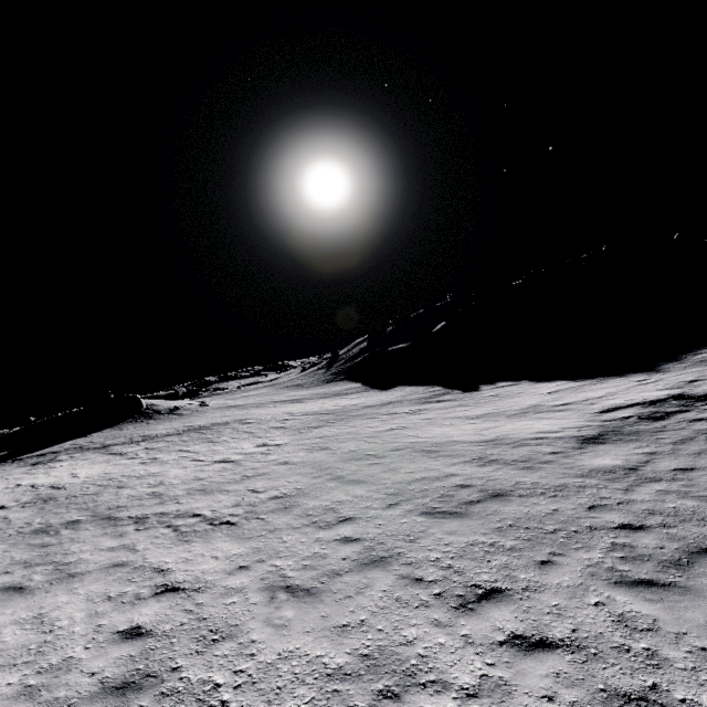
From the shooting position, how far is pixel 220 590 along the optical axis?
6.61 metres

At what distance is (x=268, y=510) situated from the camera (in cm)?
1034

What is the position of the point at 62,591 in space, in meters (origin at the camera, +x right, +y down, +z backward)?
(-5.86, 4.79, -7.11)

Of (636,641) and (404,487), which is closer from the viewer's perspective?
(636,641)

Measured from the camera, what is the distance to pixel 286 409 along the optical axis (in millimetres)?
37000

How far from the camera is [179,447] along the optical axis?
22.5 metres

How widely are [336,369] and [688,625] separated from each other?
68.3m

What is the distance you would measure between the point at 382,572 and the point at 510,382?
26823 millimetres

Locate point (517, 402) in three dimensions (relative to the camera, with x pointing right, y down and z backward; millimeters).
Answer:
(10398, 3116, -22406)

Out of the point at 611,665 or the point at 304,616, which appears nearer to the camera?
the point at 611,665

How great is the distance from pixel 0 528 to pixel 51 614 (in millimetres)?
8146

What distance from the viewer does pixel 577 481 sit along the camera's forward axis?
980 cm

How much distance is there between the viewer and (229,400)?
5775 cm

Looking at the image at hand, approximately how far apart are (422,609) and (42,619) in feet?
21.8

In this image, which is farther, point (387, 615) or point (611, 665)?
point (387, 615)

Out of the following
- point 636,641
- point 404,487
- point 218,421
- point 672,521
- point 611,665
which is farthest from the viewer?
point 218,421

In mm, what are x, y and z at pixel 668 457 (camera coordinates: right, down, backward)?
(9438, 3124, -10578)

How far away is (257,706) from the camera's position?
13.7 ft

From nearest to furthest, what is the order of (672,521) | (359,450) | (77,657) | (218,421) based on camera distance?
(77,657), (672,521), (359,450), (218,421)

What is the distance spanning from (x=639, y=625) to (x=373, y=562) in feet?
13.7

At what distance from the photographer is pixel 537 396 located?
76.7 feet

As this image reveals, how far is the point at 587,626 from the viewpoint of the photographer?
489 cm

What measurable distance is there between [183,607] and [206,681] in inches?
75.3
